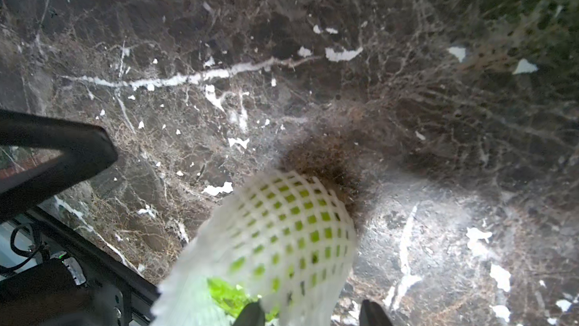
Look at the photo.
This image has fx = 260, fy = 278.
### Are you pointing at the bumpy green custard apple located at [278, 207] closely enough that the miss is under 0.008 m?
No.

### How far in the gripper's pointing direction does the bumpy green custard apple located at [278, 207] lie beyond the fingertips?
About 53 mm.

